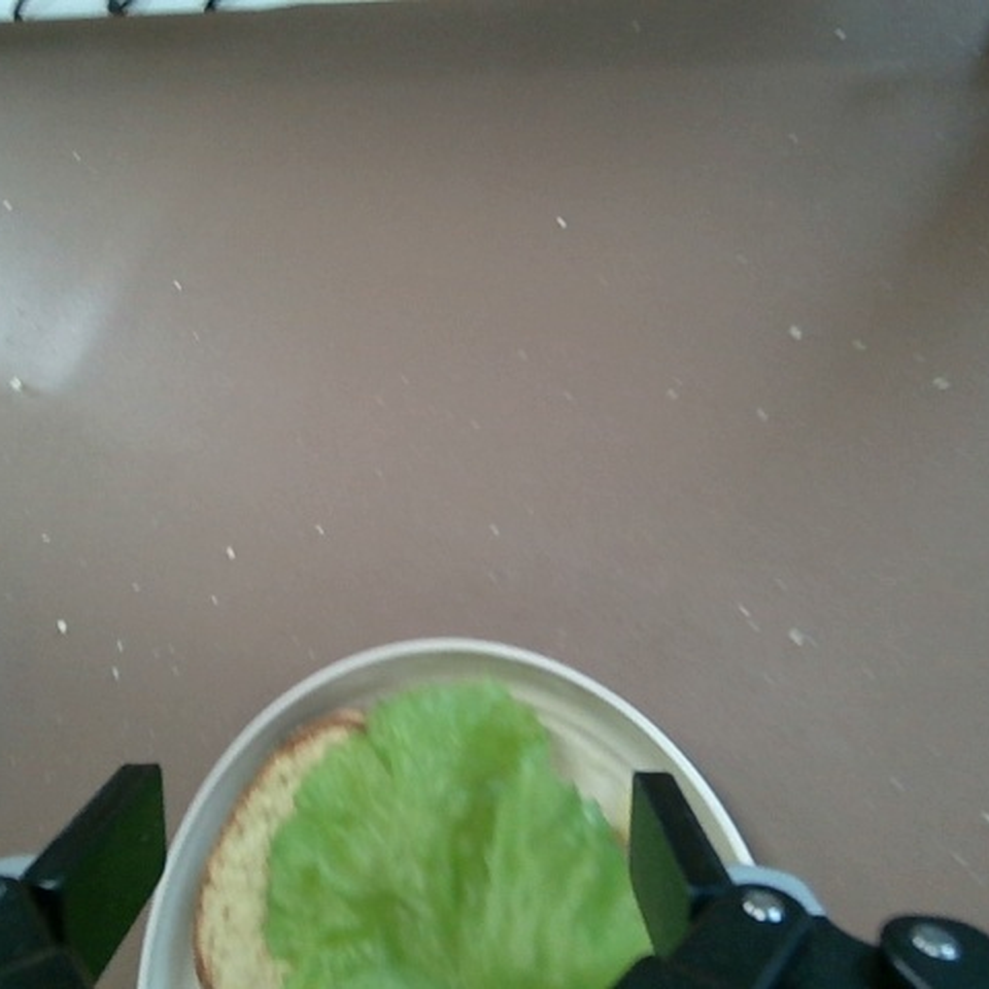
How far must the fingertips go to be at the bread?
5.3 in
What translation, sideways and vertical only, points the jaws at the lettuce?
Right 0.3 in, down 2.1 in
How much reach is still needed along the approach axis to get level with the lettuce?
2.4 in
